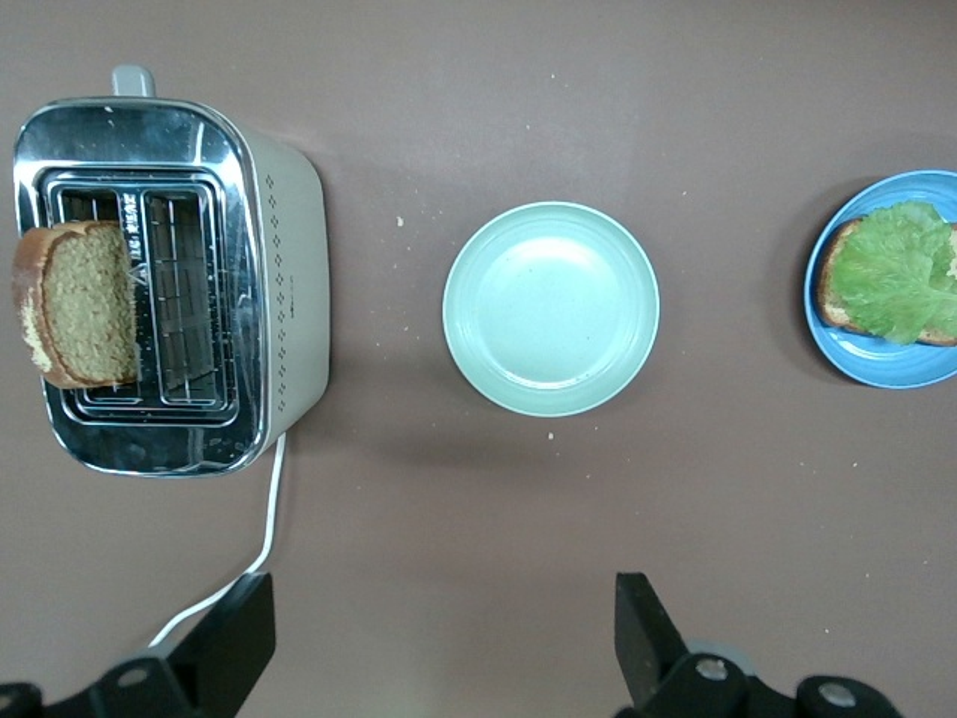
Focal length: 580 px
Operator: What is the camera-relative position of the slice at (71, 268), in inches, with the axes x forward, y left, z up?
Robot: (13.7, 9.9, 2.3)
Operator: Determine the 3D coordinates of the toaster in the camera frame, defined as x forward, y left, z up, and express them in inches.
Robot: (14.2, 6.6, 3.9)
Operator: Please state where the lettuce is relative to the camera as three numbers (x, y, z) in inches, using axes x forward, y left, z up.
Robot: (20.0, -14.3, 2.7)
